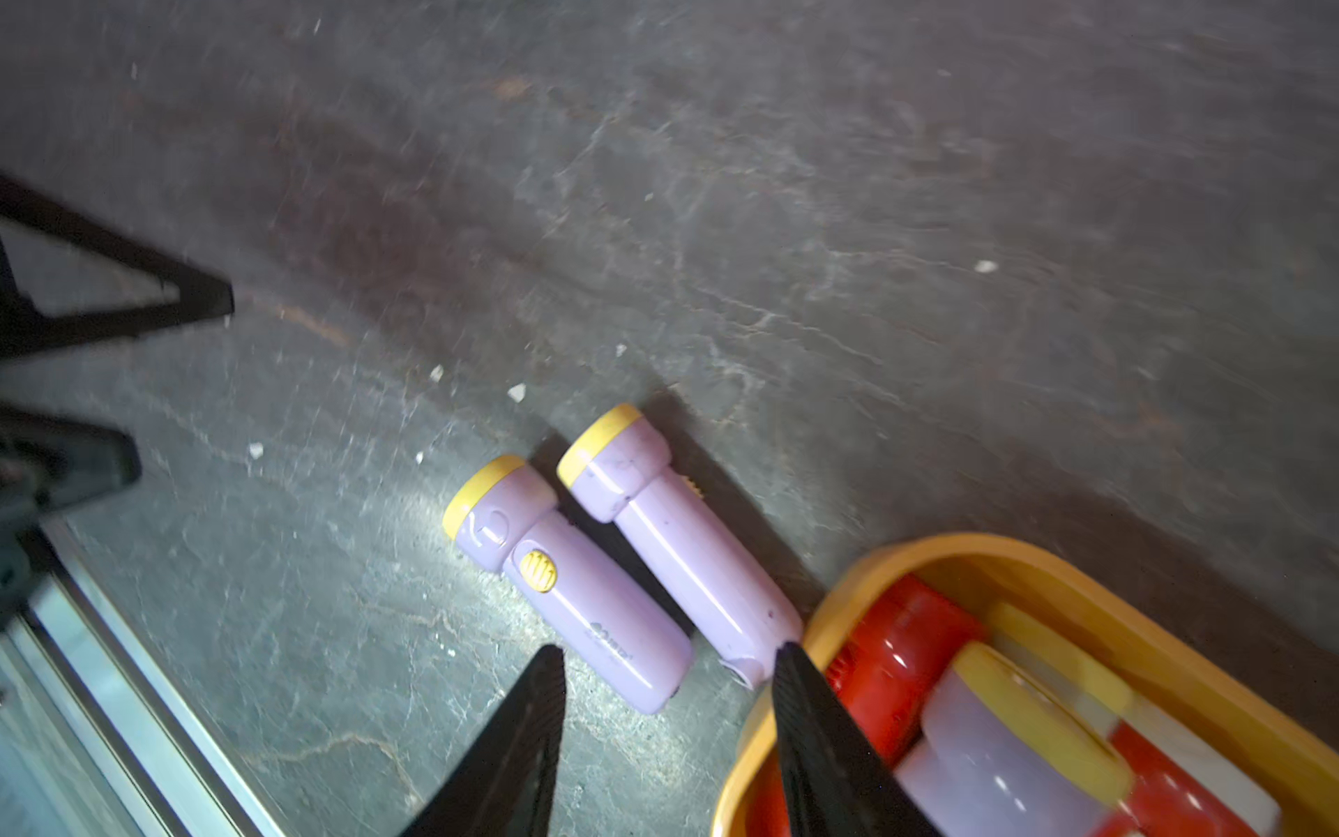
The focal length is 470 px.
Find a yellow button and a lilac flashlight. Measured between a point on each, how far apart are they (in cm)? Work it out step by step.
Yellow button: at (537, 565), depth ≈ 19.8 cm
Lilac flashlight: at (504, 521), depth ≈ 19.8 cm
Gap in the image plane ≈ 2.2 cm
Depth gap = 19.8 - 19.8 = 0.0 cm
Total distance = sqrt(gap in the image plane^2 + depth gap^2) = sqrt(2.2^2 + 0.0^2) = 2.2 cm
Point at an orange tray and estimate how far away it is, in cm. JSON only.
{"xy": [1015, 582], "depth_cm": 17.0}
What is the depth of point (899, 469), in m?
0.221
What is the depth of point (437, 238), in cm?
26.9
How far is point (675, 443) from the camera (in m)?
0.236
